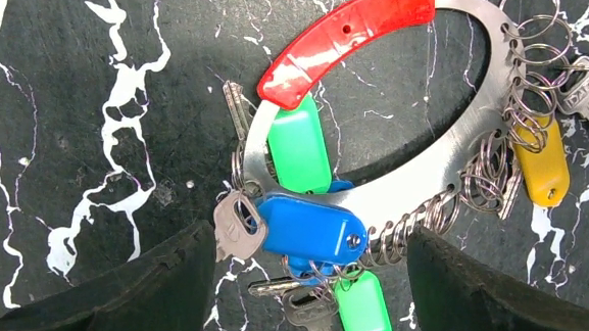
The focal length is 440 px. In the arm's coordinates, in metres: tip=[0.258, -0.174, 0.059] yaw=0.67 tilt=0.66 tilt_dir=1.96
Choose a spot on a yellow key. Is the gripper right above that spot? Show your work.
Yellow key: at (542, 164)
Spot straight below the gripper: (296, 209)
Gap right in the image: about 0.119 m
Gap up in the image: about 0.010 m
Image right, in the arm's axes = (cos(yaw), sin(yaw)) = (cos(0.67), sin(0.67)) = (0.784, 0.621)
Image up, in the arm's axes = (-sin(yaw), cos(yaw)) = (-0.621, 0.784)
Move = gap right * image right + gap up * image up = 0.119 * (0.784, 0.621) + 0.010 * (-0.621, 0.784) = (0.087, 0.082) m
New position = tip + move = (0.258, -0.174) + (0.087, 0.082) = (0.345, -0.092) m
Length of the move = sqrt(0.087^2 + 0.082^2) = 0.120 m
Lined up (within 0.02 m)? 0.120 >= 0.02, so no
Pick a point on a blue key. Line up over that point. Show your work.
Blue key: at (316, 233)
Spot straight below the gripper: (296, 209)
Gap right in the image: about 0.008 m
Gap up in the image: about -0.011 m
Image right, in the arm's axes = (cos(yaw), sin(yaw)) = (cos(0.67), sin(0.67)) = (0.784, 0.621)
Image up, in the arm's axes = (-sin(yaw), cos(yaw)) = (-0.621, 0.784)
Move = gap right * image right + gap up * image up = 0.008 * (0.784, 0.621) + (-0.011) * (-0.621, 0.784) = (0.013, -0.004) m
New position = tip + move = (0.258, -0.174) + (0.013, -0.004) = (0.271, -0.178) m
Length of the move = sqrt(0.013^2 + (-0.004)^2) = 0.014 m
Lined up already (within 0.02 m)? 0.014 < 0.02, so yes
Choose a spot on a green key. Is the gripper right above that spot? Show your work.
Green key: at (364, 318)
Spot straight below the gripper: (296, 209)
Gap right in the image: about 0.035 m
Gap up in the image: about -0.062 m
Image right, in the arm's axes = (cos(yaw), sin(yaw)) = (cos(0.67), sin(0.67)) = (0.784, 0.621)
Image up, in the arm's axes = (-sin(yaw), cos(yaw)) = (-0.621, 0.784)
Move = gap right * image right + gap up * image up = 0.035 * (0.784, 0.621) + (-0.062) * (-0.621, 0.784) = (0.066, -0.027) m
New position = tip + move = (0.258, -0.174) + (0.066, -0.027) = (0.324, -0.201) m
Length of the move = sqrt(0.066^2 + (-0.027)^2) = 0.071 m
Lined up (within 0.02 m)? 0.071 >= 0.02, so no
